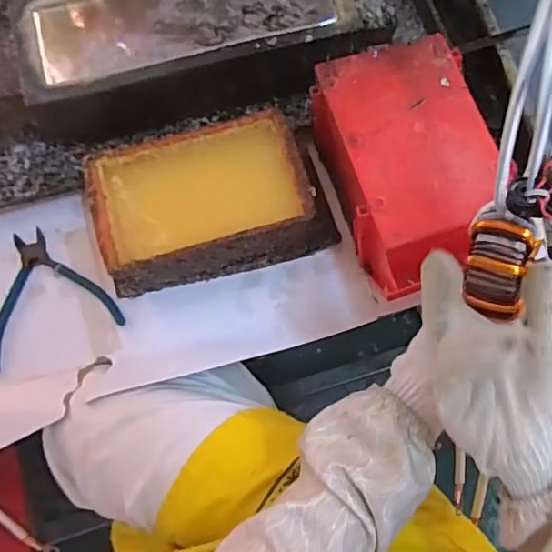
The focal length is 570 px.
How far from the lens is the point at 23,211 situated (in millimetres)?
688

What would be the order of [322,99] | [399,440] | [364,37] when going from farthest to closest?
[364,37]
[322,99]
[399,440]

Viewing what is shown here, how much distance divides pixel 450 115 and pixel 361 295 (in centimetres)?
19.6

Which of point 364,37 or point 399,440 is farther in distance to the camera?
point 364,37

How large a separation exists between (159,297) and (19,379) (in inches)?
5.79

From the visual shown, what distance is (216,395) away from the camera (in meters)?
0.582

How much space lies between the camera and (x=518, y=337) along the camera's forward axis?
0.285 m

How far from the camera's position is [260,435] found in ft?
1.669

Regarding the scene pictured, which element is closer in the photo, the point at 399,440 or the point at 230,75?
the point at 399,440

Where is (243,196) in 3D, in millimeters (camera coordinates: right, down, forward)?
(-26, -79, 622)

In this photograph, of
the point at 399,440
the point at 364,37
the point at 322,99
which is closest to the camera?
the point at 399,440

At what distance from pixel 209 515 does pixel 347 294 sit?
0.243 meters

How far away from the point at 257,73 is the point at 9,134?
0.279m

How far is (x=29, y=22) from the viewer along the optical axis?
66.8 centimetres

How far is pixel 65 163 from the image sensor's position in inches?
27.59

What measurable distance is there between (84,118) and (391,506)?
0.523m

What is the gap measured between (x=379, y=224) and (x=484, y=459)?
0.795 feet

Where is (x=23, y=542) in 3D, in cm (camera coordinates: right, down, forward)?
(-24.0, 26.8, 62.0)

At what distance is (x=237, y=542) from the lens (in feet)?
1.252

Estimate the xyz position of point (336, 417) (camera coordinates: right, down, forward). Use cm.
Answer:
(4.6, 10.2, 40.2)

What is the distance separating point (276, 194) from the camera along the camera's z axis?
0.618m

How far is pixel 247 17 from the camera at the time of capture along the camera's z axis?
641 millimetres
